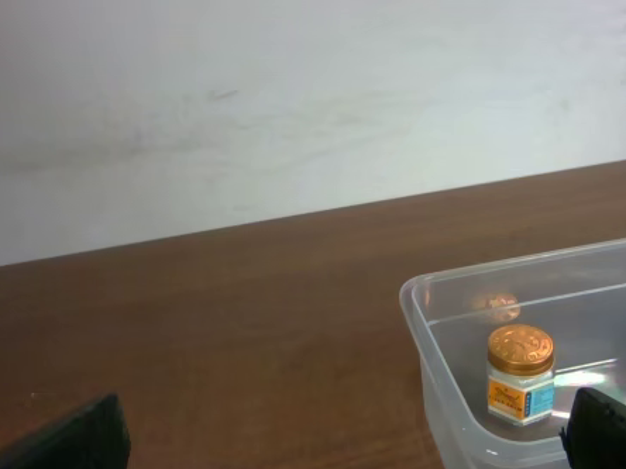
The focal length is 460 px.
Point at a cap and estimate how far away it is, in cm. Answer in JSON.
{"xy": [520, 344], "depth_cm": 28.2}
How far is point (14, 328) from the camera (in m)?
0.46
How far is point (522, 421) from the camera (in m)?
0.29
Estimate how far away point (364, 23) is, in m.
0.54
